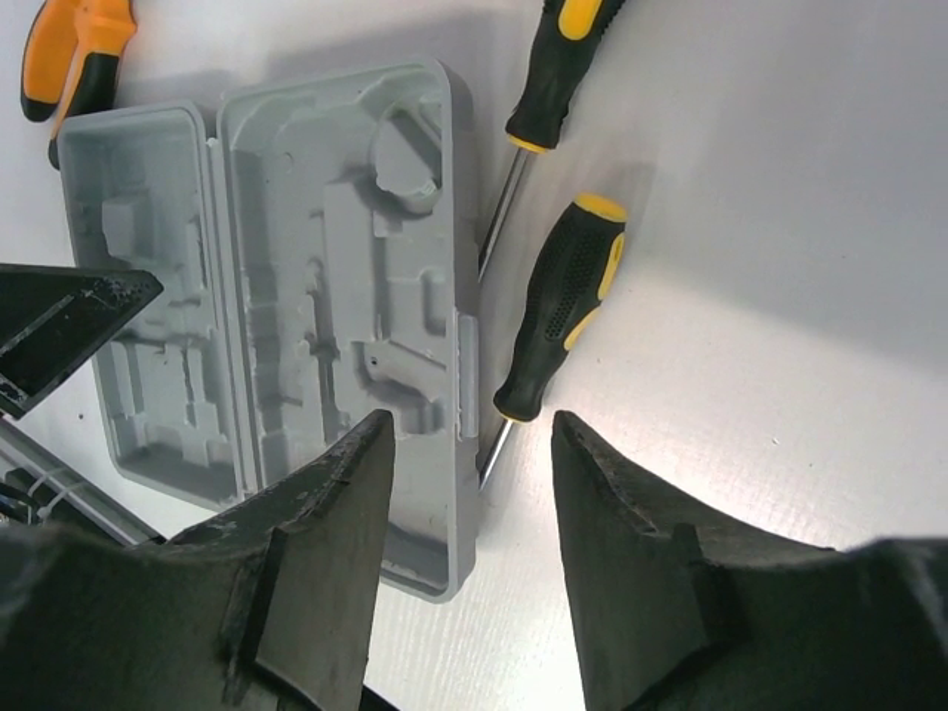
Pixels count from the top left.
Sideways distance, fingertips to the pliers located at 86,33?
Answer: Left by 18.7cm.
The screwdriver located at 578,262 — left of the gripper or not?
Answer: No.
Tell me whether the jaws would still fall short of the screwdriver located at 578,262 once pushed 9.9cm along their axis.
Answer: No.
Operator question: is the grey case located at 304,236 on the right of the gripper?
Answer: No.
